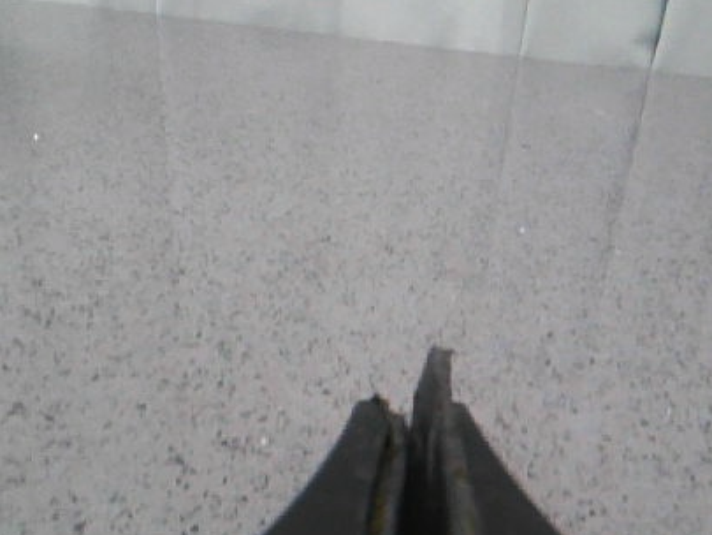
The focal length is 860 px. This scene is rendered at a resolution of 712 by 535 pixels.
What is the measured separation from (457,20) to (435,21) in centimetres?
2.0

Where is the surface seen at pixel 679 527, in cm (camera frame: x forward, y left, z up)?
(22.1, -8.4, -6.8)

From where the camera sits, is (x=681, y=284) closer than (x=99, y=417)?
No

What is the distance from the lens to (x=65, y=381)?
0.875 feet

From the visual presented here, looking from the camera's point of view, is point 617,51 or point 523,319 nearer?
point 523,319

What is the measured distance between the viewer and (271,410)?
258 mm

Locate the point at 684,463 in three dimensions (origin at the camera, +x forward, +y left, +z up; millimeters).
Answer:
(245, -95, -57)

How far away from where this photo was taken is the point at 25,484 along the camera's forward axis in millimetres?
225

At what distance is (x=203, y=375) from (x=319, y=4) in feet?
1.806

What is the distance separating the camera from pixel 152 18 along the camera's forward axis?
75.9 cm

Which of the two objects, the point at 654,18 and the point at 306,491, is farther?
the point at 654,18

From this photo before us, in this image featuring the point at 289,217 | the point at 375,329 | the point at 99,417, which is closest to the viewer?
the point at 99,417

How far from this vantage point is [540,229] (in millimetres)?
398

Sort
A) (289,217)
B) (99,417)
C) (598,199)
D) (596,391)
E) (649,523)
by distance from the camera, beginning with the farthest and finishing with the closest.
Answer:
(598,199), (289,217), (596,391), (99,417), (649,523)

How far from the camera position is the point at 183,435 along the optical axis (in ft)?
0.805

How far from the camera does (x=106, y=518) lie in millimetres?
216

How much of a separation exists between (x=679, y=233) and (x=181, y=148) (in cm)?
25.9

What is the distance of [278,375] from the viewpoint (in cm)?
27.5

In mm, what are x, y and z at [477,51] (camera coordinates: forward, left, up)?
(755, -107, 190)

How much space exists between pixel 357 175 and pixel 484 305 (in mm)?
146

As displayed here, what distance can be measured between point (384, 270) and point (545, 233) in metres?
0.092

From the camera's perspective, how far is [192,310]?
0.310m

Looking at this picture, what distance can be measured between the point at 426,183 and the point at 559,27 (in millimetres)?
366
